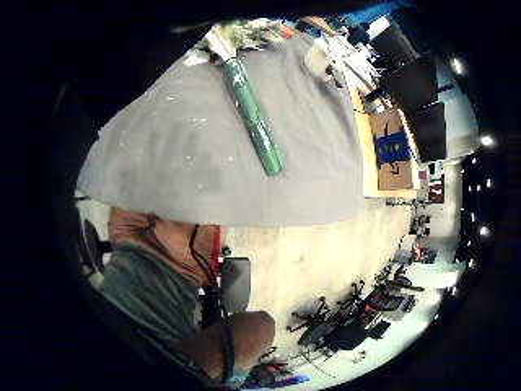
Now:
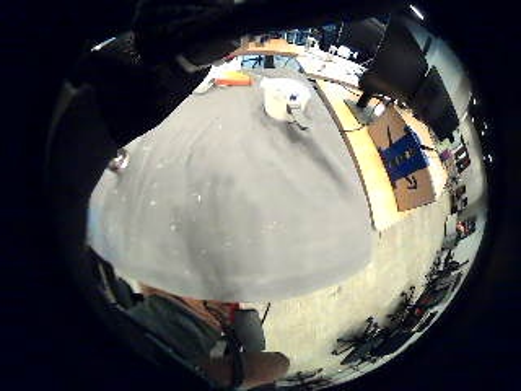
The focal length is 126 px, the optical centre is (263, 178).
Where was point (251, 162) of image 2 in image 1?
[290, 92]
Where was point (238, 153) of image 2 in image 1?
[280, 81]
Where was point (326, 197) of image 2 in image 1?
[340, 146]
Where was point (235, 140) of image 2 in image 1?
[277, 70]
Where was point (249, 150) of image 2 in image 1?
[289, 83]
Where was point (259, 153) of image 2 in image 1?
[297, 89]
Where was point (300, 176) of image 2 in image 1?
[325, 121]
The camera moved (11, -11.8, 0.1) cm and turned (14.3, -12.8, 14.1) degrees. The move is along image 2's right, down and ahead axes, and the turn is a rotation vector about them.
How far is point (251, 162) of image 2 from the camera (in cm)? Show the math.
In image 1: (290, 92)
Lens distortion: too large to triangulate
Depth by eye ≈ 28.7 cm
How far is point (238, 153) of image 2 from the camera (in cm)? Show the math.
In image 1: (280, 81)
Lens distortion: too large to triangulate
Depth by eye ≈ 29.3 cm
